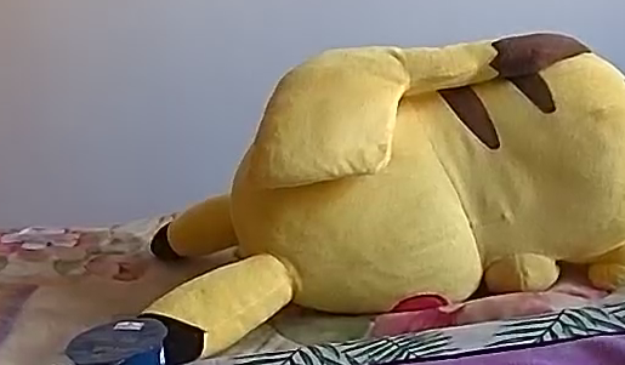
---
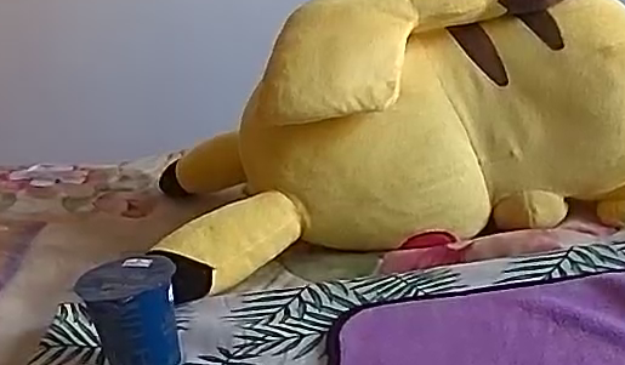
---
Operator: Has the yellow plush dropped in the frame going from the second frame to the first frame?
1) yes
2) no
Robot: 1
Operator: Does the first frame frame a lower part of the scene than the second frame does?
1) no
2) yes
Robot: 1
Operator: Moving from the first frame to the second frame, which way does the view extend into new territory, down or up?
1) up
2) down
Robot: 2
